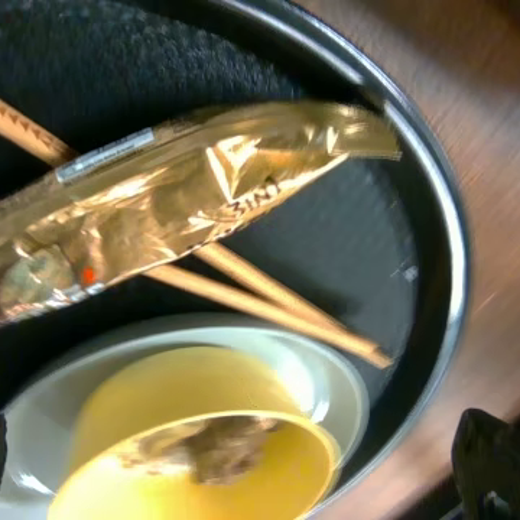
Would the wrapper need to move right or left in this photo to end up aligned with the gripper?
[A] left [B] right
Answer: B
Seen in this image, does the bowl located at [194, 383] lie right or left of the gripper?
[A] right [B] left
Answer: B
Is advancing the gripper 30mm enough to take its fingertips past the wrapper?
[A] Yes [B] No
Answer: B
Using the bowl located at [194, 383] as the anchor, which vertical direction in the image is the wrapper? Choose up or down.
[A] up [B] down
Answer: A
